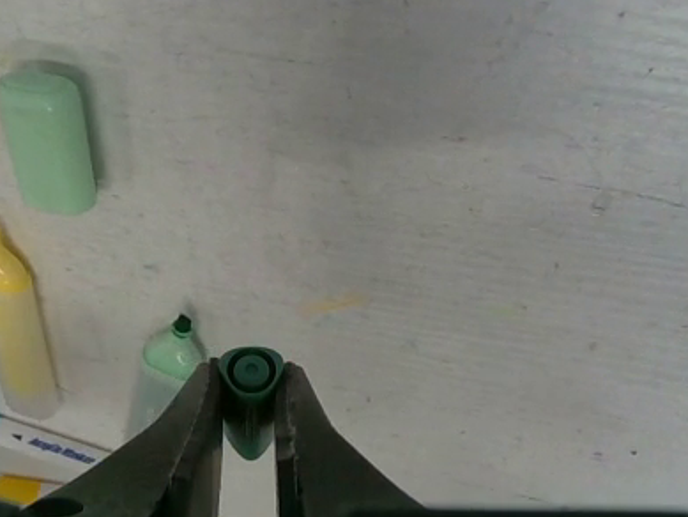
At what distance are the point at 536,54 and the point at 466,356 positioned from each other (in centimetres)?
9.9

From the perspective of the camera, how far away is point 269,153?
19.5 centimetres

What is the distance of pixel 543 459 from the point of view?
0.246 metres

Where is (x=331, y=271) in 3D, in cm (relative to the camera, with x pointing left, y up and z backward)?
(0.4, -0.4, -21.5)

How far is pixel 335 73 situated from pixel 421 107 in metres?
0.023

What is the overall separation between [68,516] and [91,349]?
214mm

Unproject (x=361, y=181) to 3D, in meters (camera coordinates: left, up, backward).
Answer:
(-0.004, 0.021, -0.193)

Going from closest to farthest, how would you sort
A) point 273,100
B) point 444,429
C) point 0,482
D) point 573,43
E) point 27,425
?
point 573,43
point 273,100
point 444,429
point 27,425
point 0,482

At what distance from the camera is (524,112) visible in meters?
0.172

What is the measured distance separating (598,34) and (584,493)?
0.166m

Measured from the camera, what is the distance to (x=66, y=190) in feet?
0.646

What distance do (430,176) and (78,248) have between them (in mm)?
125

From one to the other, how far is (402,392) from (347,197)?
0.080 meters

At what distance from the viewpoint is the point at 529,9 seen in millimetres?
158

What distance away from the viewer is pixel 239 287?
228mm

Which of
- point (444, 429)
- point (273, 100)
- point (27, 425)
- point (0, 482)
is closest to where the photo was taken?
point (273, 100)

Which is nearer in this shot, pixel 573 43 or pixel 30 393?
pixel 573 43

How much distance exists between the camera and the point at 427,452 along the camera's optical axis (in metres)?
0.259

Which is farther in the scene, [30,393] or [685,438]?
[30,393]

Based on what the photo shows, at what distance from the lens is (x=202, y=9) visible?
173 millimetres

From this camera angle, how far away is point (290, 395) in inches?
4.73

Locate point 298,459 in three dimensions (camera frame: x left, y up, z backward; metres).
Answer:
(0.006, -0.027, -0.091)

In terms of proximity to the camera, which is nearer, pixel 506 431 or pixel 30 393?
pixel 506 431
